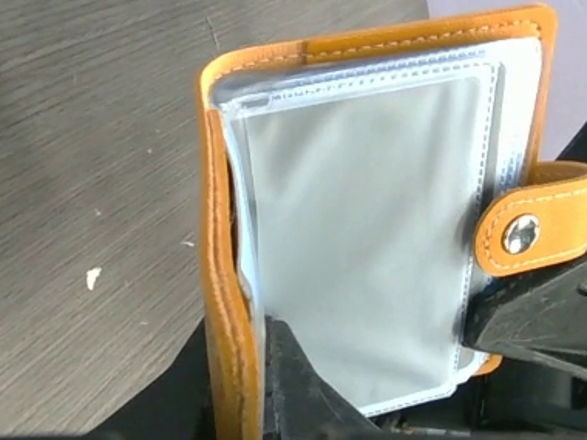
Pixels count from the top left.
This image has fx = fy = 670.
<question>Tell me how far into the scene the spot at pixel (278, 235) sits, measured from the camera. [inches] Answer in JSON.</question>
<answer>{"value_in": 5.4}</answer>
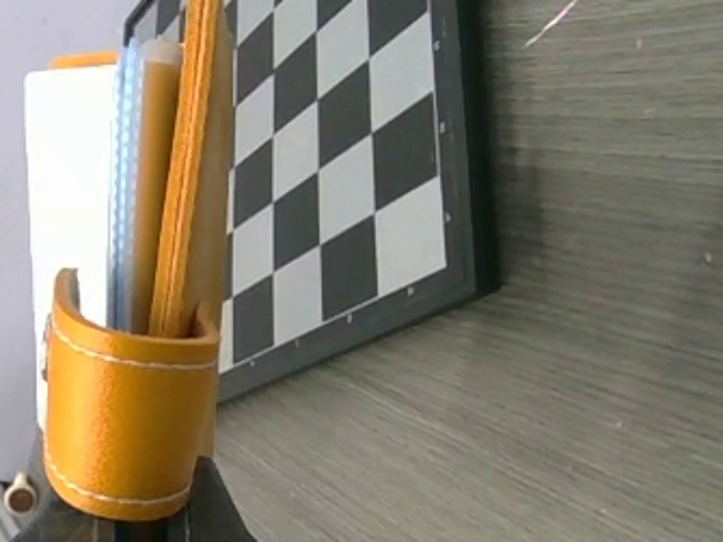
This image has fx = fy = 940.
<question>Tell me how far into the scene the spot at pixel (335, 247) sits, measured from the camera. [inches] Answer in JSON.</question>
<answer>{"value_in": 15.4}</answer>
